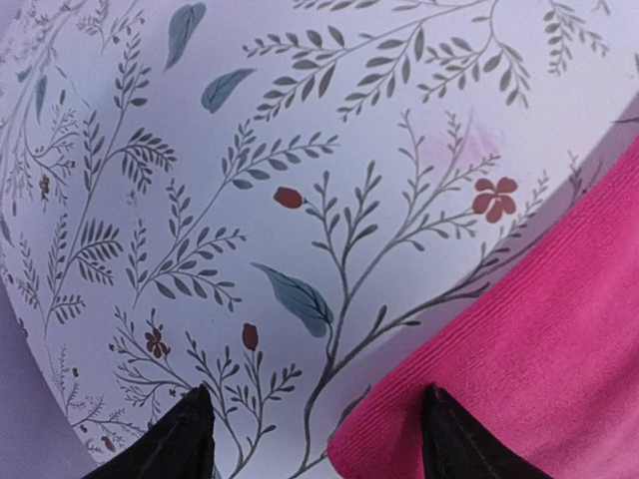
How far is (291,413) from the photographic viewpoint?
113mm

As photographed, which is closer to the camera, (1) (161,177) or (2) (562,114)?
(2) (562,114)

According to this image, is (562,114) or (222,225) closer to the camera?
(562,114)

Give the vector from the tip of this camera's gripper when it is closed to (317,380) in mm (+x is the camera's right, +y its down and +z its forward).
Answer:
(0, -2, 16)

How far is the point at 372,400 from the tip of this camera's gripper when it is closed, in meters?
0.017

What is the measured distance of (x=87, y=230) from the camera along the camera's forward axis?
0.451 feet

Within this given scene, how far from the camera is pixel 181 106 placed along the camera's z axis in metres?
0.118

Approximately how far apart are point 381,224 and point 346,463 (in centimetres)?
8.2

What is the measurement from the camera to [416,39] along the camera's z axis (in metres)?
0.093

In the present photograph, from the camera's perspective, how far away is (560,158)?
83 mm

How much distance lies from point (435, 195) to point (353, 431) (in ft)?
0.255

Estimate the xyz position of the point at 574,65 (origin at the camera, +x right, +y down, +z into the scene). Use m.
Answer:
(0.083, -0.055, 0.079)

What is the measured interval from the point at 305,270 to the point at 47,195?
0.155 meters

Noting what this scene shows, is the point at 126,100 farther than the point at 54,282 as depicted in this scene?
No

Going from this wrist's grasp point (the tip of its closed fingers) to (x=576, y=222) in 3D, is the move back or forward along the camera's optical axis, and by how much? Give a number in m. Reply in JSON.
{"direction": "back", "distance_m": 0.018}

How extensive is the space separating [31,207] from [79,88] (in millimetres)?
78

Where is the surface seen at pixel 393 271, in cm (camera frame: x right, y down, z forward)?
(2.3, 1.1, 10.0)

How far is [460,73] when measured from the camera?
3.55 inches

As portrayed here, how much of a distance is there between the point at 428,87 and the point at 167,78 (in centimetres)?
10.0

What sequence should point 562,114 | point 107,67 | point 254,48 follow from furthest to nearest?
point 107,67, point 254,48, point 562,114

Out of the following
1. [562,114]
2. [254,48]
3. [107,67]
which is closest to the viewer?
[562,114]

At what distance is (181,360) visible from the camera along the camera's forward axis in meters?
0.125

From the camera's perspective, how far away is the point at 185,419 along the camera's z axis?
0.239 ft

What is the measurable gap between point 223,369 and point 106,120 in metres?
0.122

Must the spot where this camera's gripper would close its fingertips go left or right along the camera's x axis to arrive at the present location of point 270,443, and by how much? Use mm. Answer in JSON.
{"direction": "left", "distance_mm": 19}

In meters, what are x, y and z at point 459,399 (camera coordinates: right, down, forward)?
(0.043, 0.050, 0.089)

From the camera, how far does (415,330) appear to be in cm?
9.9
